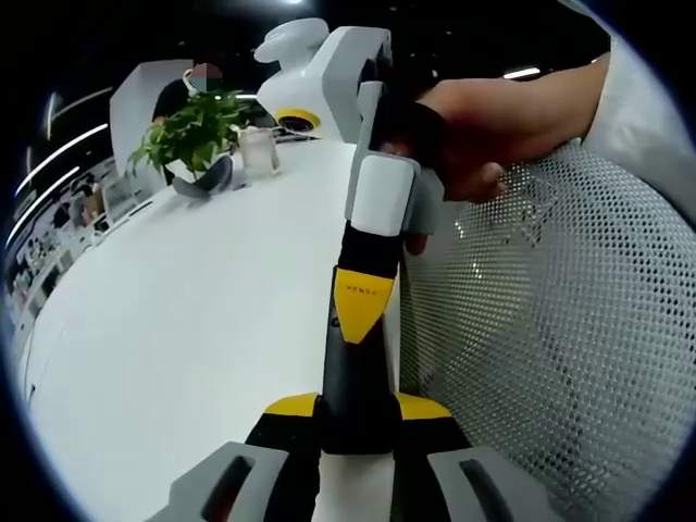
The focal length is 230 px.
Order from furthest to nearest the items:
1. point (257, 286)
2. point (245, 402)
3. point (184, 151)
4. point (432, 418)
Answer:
point (184, 151)
point (257, 286)
point (245, 402)
point (432, 418)

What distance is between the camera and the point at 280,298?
0.629 ft

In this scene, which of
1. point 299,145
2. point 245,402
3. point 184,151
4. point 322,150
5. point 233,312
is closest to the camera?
point 245,402

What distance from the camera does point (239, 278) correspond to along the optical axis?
0.700 feet

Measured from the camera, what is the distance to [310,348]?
153 millimetres

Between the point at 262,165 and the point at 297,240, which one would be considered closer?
the point at 297,240

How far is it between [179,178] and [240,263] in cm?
37.8

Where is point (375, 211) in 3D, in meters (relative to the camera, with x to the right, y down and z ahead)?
(0.006, -0.025, 0.083)

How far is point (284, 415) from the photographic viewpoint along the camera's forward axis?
0.257 feet

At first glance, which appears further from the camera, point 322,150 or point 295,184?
point 322,150

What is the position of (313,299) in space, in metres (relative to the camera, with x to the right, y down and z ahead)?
(-0.039, 0.017, 0.190)

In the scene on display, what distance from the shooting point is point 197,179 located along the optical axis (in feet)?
1.50

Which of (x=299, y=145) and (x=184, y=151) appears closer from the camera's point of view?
(x=184, y=151)

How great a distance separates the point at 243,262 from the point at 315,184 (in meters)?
0.27

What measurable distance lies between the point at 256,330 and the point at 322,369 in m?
0.07

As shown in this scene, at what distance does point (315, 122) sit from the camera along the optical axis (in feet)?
0.38

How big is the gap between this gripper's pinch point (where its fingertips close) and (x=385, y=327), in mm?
46

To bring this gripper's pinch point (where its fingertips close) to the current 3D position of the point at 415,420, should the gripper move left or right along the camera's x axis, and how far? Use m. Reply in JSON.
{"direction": "right", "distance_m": 0.025}

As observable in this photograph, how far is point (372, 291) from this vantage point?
3.94 inches

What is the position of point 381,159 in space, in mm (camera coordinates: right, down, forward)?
(8, -43, 74)

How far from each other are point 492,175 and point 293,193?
38.3cm

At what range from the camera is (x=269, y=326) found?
0.17m

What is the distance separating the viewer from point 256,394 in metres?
0.12

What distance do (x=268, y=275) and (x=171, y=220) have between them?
15.25 inches

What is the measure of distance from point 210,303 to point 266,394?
0.374ft

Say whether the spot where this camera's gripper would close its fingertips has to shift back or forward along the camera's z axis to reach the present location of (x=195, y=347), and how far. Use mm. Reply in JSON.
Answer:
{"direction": "forward", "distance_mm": 23}

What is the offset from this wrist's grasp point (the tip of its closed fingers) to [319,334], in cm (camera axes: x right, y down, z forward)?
(-2.7, -1.0, 3.8)
